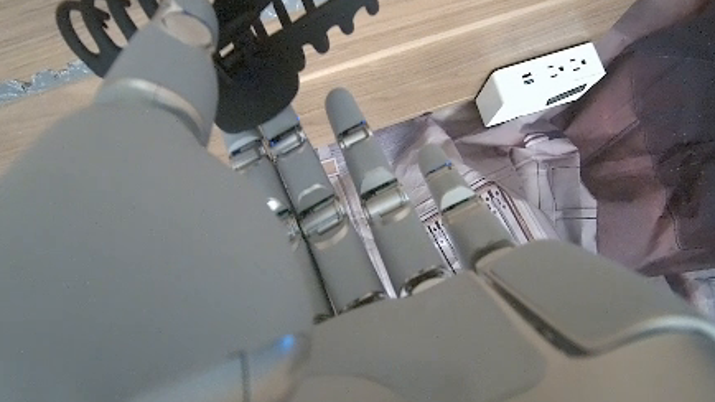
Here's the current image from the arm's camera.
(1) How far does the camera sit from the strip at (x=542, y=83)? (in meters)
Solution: Maybe 0.472 m.
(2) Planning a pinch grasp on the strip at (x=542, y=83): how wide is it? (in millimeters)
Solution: Just about 68 mm.
